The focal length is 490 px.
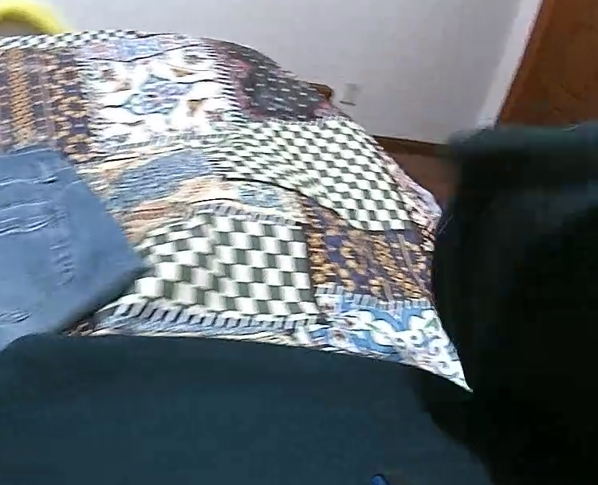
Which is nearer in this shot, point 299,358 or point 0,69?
point 299,358

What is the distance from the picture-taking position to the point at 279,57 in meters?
1.695

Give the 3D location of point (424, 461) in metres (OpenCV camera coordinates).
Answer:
(0.077, 0.118, 0.253)

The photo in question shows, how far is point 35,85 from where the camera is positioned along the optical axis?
604 millimetres

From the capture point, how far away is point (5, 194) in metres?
0.426

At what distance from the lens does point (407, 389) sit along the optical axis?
0.301 metres

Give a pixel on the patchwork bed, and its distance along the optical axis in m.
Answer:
[246,162], 0.518 m

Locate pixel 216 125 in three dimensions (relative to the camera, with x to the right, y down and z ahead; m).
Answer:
(-0.105, -0.162, 0.653)

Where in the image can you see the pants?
(557, 321)

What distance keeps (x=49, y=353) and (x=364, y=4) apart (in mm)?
1793

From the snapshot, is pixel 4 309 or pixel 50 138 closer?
pixel 4 309

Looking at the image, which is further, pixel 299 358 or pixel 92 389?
pixel 299 358

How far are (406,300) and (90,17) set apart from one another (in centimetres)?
128.7

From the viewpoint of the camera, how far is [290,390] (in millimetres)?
268

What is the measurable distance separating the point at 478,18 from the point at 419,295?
1.942 meters

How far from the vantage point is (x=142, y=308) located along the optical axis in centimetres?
32.1

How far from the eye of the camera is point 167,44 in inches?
29.18

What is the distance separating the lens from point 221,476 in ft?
0.686

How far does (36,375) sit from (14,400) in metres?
0.020
